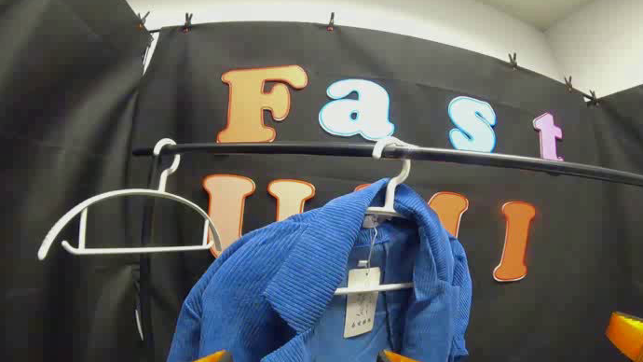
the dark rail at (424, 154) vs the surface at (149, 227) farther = The surface at (149, 227).
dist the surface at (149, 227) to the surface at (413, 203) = 36.3 centimeters.
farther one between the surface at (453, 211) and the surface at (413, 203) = The surface at (453, 211).
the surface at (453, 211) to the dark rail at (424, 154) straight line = 57.5 centimeters.
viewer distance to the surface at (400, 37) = 92.8 centimeters.
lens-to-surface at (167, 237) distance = 80.8 centimeters.
